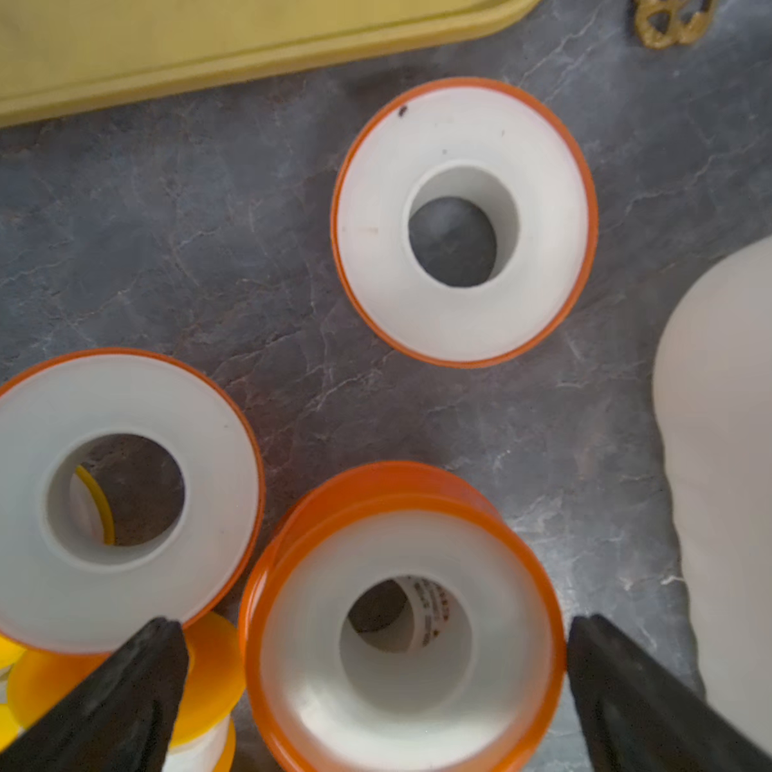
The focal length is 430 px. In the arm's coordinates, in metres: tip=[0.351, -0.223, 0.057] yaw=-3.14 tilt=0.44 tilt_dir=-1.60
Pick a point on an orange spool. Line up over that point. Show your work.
Orange spool: pixel (346, 703)
Going straight down, the gripper lands at: (372, 543)
Offset right in the image ≈ -0.007 m
Offset up in the image ≈ -0.018 m
Image right, in the arm's axes = (cos(yaw), sin(yaw)) = (cos(-3.14), sin(-3.14)) = (-1.000, -0.002)
Image up, in the arm's axes = (-sin(yaw), cos(yaw)) = (0.002, -1.000)
Move = offset right × image right + offset up × image up = -0.007 × (-1.000, -0.002) + (-0.018) × (0.002, -1.000) = (0.007, 0.018) m
Goal = tip + move = (0.351, -0.223) + (0.007, 0.018) = (0.358, -0.205) m
Distance to move = √(0.007² + 0.018²) = 0.019 m
Lined up to begin with (within 0.02 m)? 0.019 < 0.02, so yes
